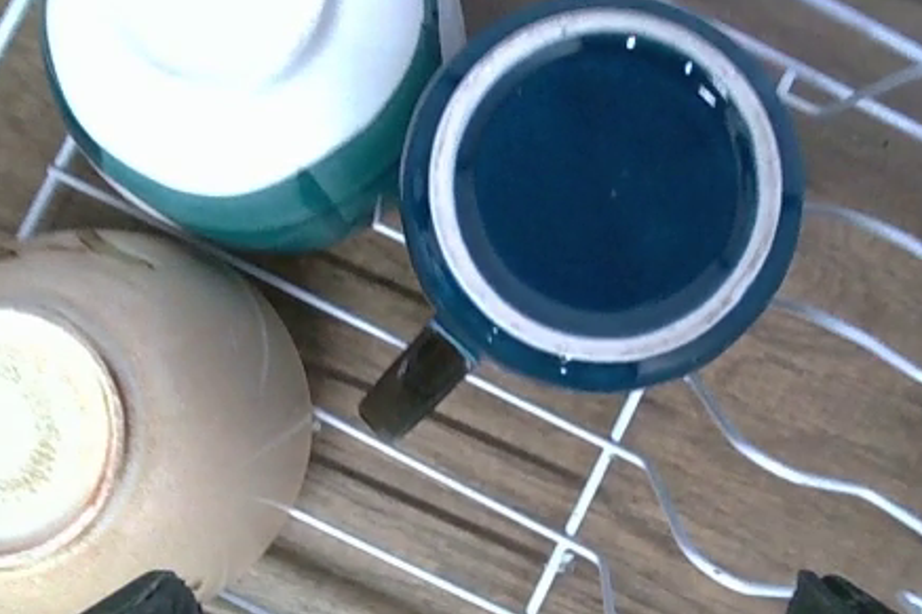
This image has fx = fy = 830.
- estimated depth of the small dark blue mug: 161 millimetres.
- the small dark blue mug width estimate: 78 millimetres.
